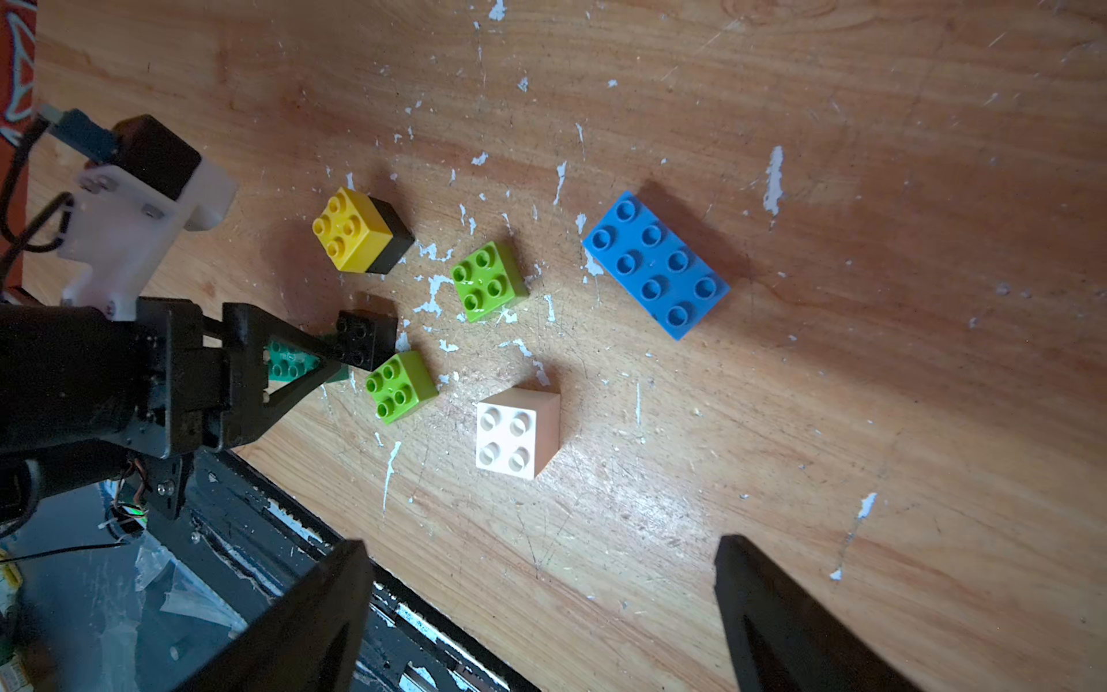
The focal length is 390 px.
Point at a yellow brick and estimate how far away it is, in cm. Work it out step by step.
Pixel: (351, 229)
Edge pixels: (328, 255), (374, 205)
Size in the image = √((374 − 328)² + (255 − 205)²) = 68 px
True size ≈ 3.8 cm
Distance from the camera = focal length × true size / size in the image = 390 × 3.8 / 68 = 21.8 cm
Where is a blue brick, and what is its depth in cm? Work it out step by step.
Pixel: (636, 248)
Edge pixels: (604, 216), (704, 315)
Size in the image = √((704 − 604)² + (315 − 216)²) = 141 px
True size ≈ 6.3 cm
Distance from the camera = focal length × true size / size in the image = 390 × 6.3 / 141 = 17.4 cm
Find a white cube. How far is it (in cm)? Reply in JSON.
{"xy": [516, 414], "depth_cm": 19.0}
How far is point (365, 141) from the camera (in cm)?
26.0
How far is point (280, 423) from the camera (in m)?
0.31
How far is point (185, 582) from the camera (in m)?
0.37
